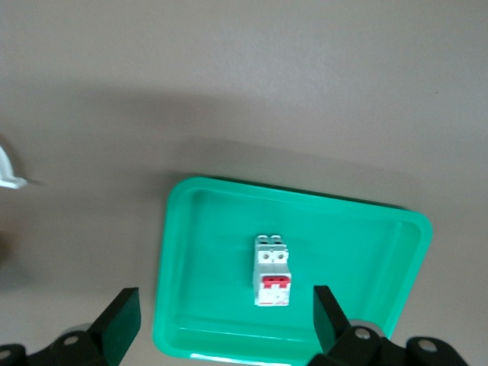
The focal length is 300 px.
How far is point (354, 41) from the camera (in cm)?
31.8
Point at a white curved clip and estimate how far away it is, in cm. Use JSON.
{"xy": [9, 181], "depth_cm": 32.8}
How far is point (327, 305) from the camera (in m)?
0.126
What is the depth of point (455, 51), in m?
0.328
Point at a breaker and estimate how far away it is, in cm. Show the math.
Position in the image: (271, 277)
Edges: (272, 235), (272, 306)
Size in the image = 306 - 235 = 71 px
Actual size ≈ 8.4 cm
Depth = focal length * actual size / size in the image = 300 * 8.4 / 71 = 35.5 cm
